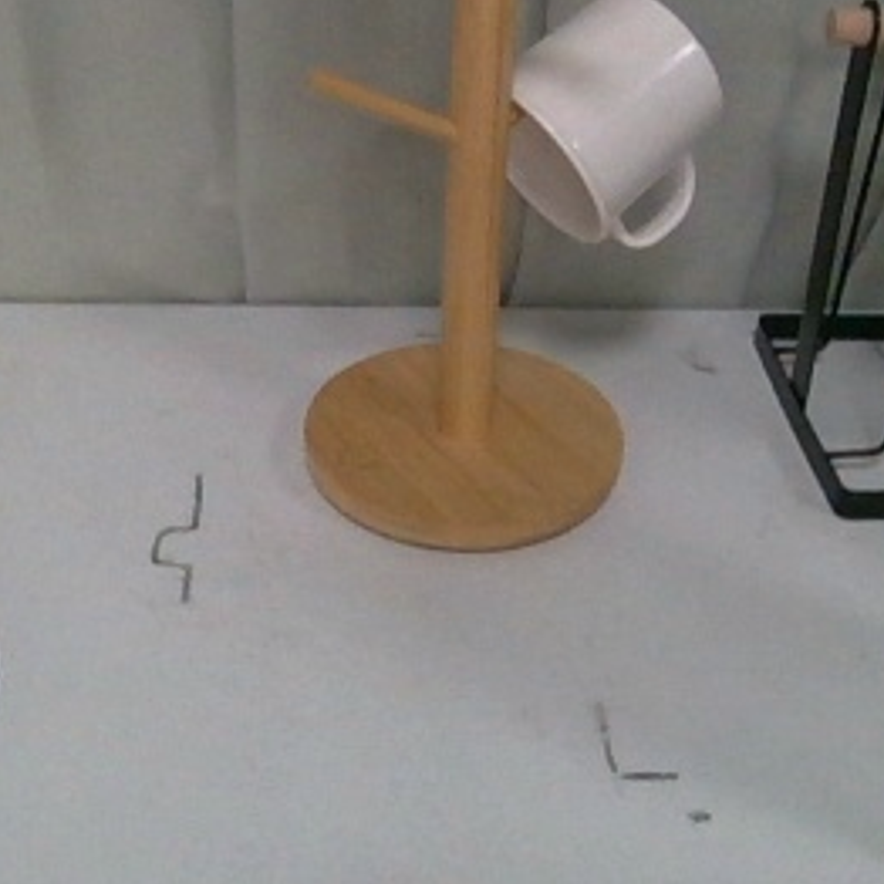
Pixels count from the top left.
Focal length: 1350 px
If a gripper meant to grasp the rightmost of the wooden mug tree or the cup in the image slipped onto the other one, which did it end up grasping? Answer: The wooden mug tree
Sweeping your eyes across from the right edge, would the cup be seen after or before the midpoint? Answer: Before
Would a line sliding down from the top of the photo reach the cup before the wooden mug tree? Answer: Yes
